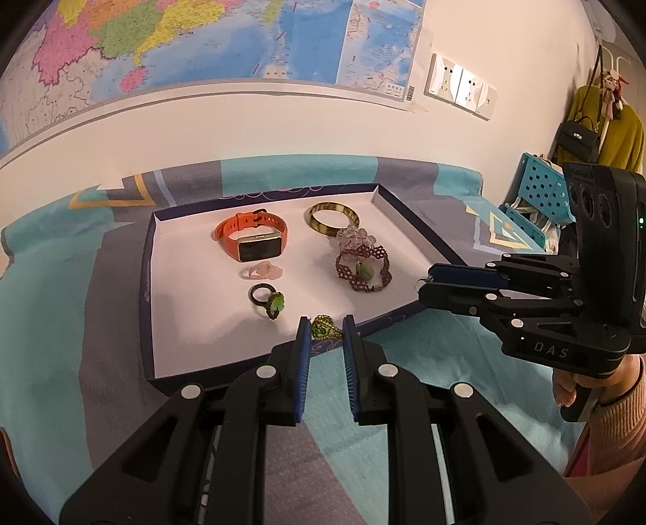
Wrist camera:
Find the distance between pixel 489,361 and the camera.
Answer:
184 mm
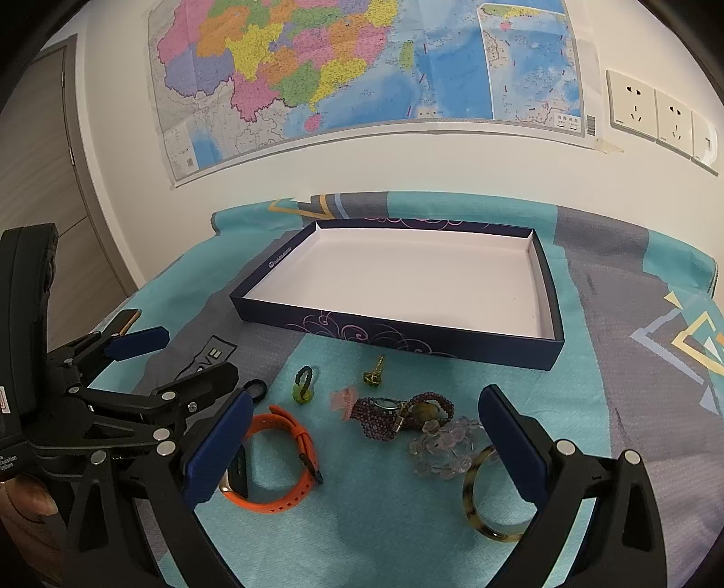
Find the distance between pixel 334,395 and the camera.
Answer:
190 mm
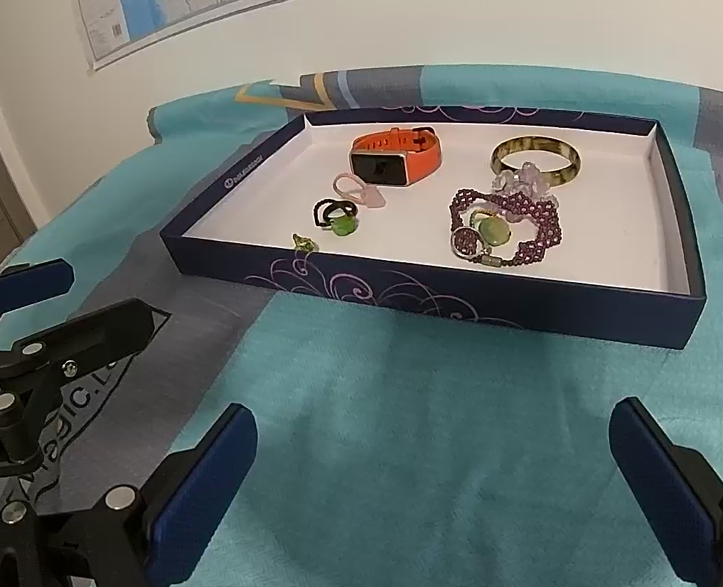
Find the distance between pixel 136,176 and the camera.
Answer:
455 mm
